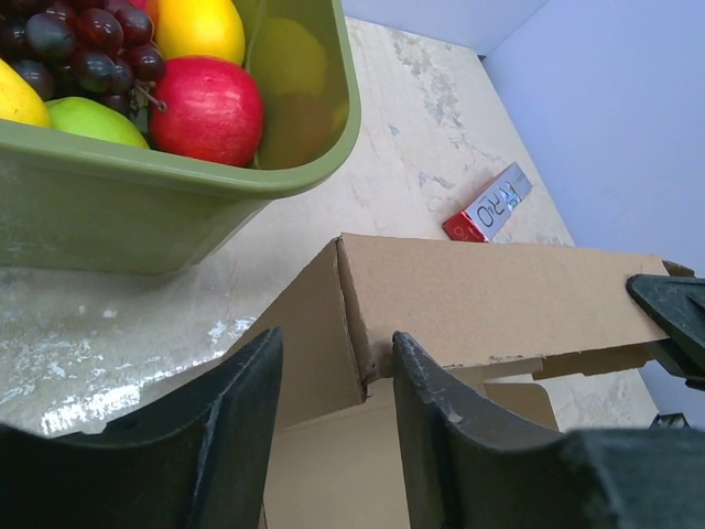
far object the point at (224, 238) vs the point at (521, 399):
the point at (521, 399)
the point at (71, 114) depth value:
21.2 cm
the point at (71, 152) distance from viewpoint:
13.4 cm
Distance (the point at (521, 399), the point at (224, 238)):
30.9 cm
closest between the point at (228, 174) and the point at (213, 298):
the point at (228, 174)
